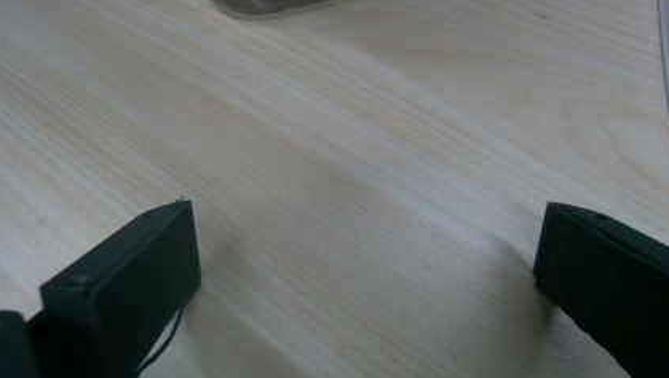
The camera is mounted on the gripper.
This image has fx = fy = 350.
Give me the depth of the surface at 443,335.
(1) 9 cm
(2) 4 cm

(1) 9 cm

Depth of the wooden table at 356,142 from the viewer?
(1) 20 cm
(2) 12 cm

(2) 12 cm

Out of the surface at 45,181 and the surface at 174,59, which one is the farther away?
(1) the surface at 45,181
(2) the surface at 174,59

(2) the surface at 174,59

